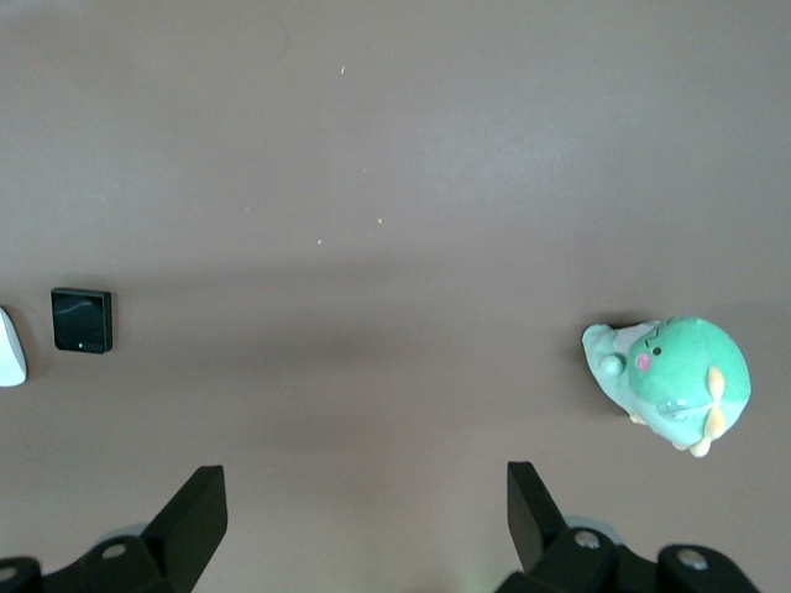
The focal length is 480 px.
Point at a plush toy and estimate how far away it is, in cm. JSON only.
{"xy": [674, 371], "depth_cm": 43.8}
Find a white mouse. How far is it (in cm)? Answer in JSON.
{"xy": [12, 358], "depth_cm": 63.9}
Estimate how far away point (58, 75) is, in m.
0.58
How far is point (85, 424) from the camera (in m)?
0.67
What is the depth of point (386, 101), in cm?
56.1
